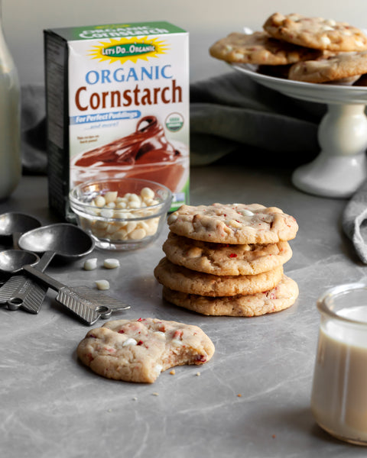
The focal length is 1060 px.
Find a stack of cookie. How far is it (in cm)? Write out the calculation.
Position in the image: (228, 260)
Opposite edges: (160, 260), (287, 259)
Apparent span = √((287 − 160)² + (260 − 259)²) = 127 px
Physical span ≈ 7.7 cm
Depth = focal length × physical span ÷ apparent span = 1060 × 7.7 ÷ 127 = 64.3 cm
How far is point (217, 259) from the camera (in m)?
0.63
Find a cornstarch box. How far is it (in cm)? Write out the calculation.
Position in the image: (118, 107)
Opposite edges: (72, 218), (125, 24)
Apparent span = √((125 − 72)² + (218 − 24)²) = 201 px
Physical span ≈ 14.6 cm
Depth = focal length × physical span ÷ apparent span = 1060 × 14.6 ÷ 201 = 77.0 cm
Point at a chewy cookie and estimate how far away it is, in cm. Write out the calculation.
Position in the image: (143, 349)
Opposite edges: (77, 353), (212, 343)
Apparent span = √((212 − 77)² + (353 − 343)²) = 135 px
Physical span ≈ 7.6 cm
Depth = focal length × physical span ÷ apparent span = 1060 × 7.6 ÷ 135 = 59.7 cm
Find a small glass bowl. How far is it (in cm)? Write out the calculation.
Position in the image: (121, 212)
Opposite edges: (71, 208), (166, 213)
Apparent span = √((166 − 71)² + (213 − 208)²) = 95 px
Physical span ≈ 6.6 cm
Depth = focal length × physical span ÷ apparent span = 1060 × 6.6 ÷ 95 = 73.6 cm
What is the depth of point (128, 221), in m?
0.73
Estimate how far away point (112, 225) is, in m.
0.73
